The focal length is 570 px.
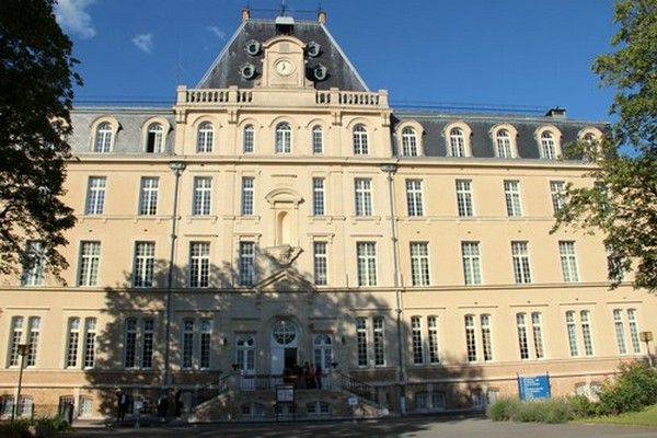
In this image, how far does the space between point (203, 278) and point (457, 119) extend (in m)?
18.2

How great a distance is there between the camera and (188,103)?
32.6m

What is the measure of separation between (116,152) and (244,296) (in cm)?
1105

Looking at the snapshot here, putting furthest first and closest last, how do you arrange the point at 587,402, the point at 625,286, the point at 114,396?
the point at 625,286 → the point at 114,396 → the point at 587,402

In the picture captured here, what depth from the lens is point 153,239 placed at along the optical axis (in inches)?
1217

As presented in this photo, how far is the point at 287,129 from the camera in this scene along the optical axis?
33.2 meters

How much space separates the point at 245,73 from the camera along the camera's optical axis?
34.6 metres

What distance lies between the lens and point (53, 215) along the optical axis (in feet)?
64.2

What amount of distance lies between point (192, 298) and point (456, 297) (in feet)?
47.0

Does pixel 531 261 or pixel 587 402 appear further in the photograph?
pixel 531 261

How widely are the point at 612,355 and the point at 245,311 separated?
67.9ft

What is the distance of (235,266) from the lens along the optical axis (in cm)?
3056

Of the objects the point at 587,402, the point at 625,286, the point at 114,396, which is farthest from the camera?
the point at 625,286

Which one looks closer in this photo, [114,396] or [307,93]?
[114,396]

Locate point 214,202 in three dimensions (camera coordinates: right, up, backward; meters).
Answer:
(-6.34, 0.94, -31.64)

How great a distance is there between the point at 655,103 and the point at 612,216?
4428 mm

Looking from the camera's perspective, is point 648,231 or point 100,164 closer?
point 648,231

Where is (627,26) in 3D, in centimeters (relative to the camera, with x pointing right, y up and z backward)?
(1096, 703, -2089)

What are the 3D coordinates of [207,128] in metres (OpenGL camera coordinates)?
(-6.96, 5.20, -32.84)

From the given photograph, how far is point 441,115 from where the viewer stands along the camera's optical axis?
35.8 metres

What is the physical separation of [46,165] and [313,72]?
1985 cm

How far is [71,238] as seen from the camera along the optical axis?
30.6 m

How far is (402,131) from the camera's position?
113 ft
